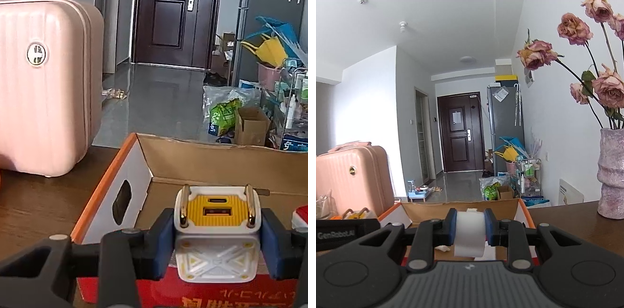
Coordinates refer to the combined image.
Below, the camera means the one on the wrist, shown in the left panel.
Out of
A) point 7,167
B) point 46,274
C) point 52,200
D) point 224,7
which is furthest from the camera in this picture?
point 224,7

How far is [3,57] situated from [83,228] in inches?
9.68

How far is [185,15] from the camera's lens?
4.284 metres

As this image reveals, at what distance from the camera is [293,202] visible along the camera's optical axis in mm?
420

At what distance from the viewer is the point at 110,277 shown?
78 mm

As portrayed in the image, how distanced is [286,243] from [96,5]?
3.647 meters

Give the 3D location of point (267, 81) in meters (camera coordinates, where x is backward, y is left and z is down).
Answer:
(-2.382, -0.853, -0.550)

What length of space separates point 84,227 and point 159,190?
186 mm

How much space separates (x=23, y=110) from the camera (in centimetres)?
40.3

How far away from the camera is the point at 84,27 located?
1.290 ft

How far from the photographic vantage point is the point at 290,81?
73.89 inches

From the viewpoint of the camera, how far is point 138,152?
43.1 cm

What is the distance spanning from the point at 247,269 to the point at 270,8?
2900 millimetres

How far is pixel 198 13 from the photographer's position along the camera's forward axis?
4239 mm

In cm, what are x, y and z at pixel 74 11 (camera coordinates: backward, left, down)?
(-37.7, 10.4, -17.0)

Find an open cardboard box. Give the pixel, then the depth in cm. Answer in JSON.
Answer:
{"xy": [255, 163], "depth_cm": 42.8}

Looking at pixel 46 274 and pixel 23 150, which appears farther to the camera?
pixel 23 150

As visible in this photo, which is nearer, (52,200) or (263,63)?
(52,200)

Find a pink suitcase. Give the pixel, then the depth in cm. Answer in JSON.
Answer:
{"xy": [1, 87], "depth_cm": 39.2}
